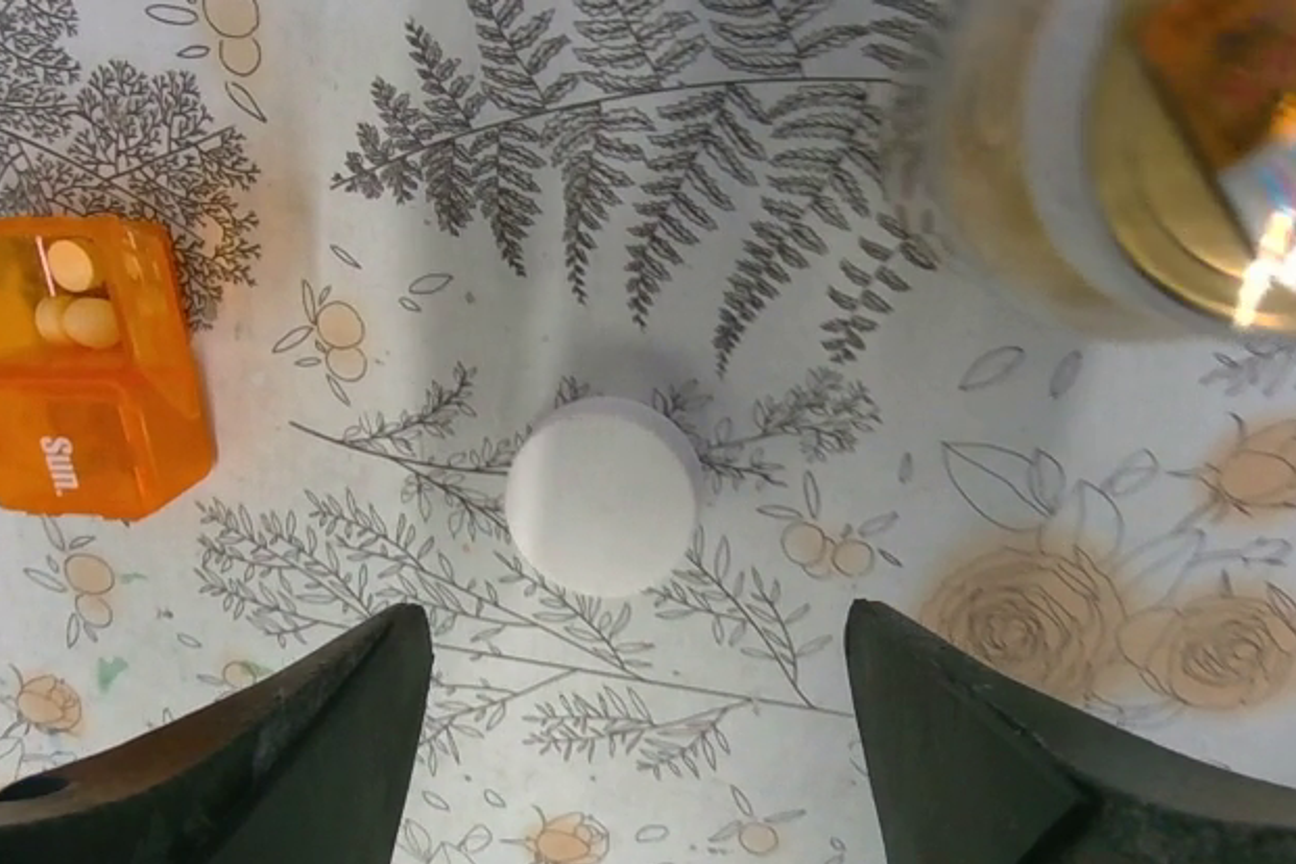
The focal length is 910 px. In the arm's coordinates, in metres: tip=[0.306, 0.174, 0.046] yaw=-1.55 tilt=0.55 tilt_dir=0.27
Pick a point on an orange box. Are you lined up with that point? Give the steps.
Orange box: pixel (88, 433)
Going straight down, the gripper lands at: (662, 547)
Error right in the picture ≈ -0.112 m
Error up in the picture ≈ 0.023 m
Picture right, in the arm's axes = (cos(yaw), sin(yaw)) = (cos(-1.55), sin(-1.55)) = (0.021, -1.000)
Picture up, in the arm's axes = (-sin(yaw), cos(yaw)) = (1.000, 0.021)
Move = error right × picture right + error up × picture up = -0.112 × (0.021, -1.000) + 0.023 × (1.000, 0.021) = (0.021, 0.112) m
Goal = tip + move = (0.306, 0.174) + (0.021, 0.112) = (0.327, 0.286) m
Distance to move = √(0.021² + 0.112²) = 0.114 m
Lined up (within 0.02 m)? 0.114 ≥ 0.02, so no
